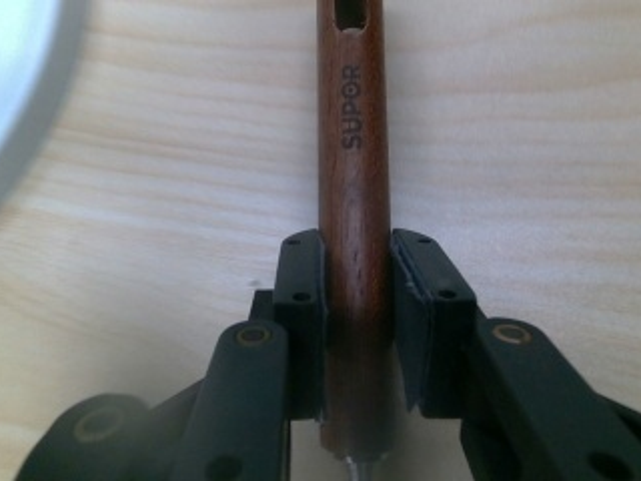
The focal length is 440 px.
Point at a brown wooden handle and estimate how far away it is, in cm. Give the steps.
Location: (353, 115)
Edge pixels: (321, 229), (389, 228)
Span in the image = sqrt((389 - 321)^2 + (229 - 228)^2) = 68 px
True span ≈ 1.4 cm
Distance = focal length * true span / span in the image = 440 * 1.4 / 68 = 9.1 cm
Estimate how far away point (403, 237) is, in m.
0.092
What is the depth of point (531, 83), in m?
0.123
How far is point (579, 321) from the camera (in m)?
0.109
